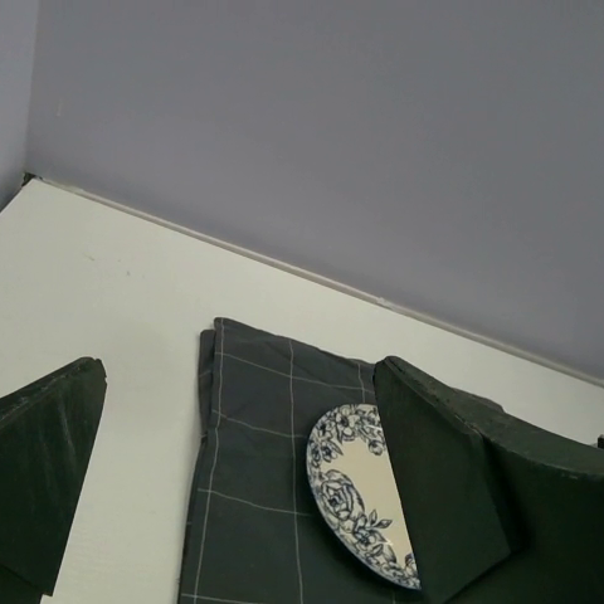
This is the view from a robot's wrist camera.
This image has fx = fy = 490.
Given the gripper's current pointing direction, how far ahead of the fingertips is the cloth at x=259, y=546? 1.2 inches.
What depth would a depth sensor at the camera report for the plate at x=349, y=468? 21.5 inches.
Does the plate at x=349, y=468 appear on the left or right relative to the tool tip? Right.
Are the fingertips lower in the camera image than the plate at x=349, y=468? No.
